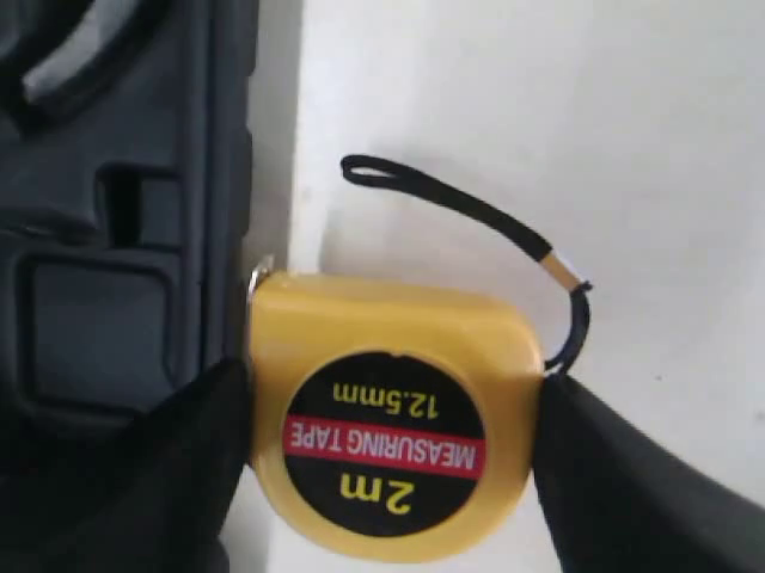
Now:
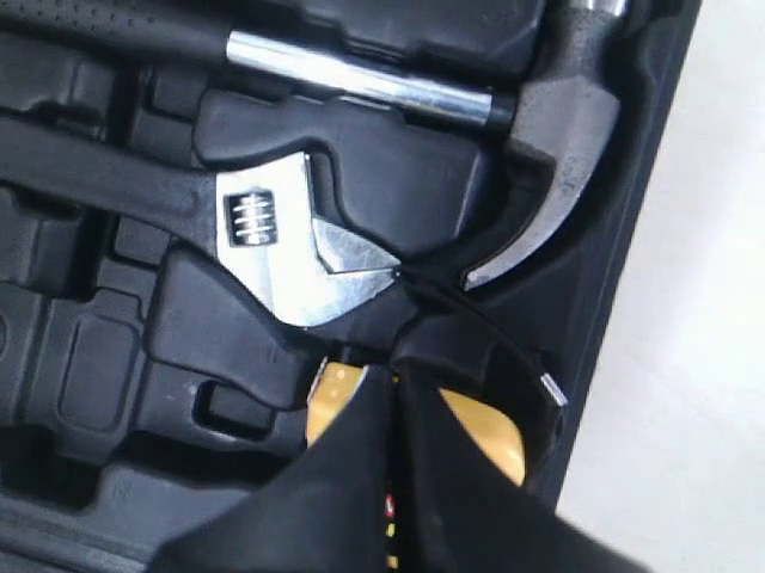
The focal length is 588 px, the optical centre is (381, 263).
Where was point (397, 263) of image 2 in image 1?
out of view
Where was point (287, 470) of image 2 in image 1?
on the gripper
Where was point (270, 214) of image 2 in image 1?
out of view
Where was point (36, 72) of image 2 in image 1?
out of view
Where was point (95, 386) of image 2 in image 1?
out of view
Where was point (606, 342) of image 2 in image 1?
[308, 160]
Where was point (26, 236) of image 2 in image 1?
out of view
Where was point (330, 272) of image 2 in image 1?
out of view
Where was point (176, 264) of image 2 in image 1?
out of view
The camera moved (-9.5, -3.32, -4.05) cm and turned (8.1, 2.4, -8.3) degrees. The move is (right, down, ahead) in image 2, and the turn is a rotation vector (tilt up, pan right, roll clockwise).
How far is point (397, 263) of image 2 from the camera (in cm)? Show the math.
Match in image 1: out of view, so can't triangulate
Estimated depth ≈ 17.0 cm
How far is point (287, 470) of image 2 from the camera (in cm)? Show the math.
Match in image 1: it moves with the camera, so can't triangulate
Estimated depth ≈ 7.6 cm
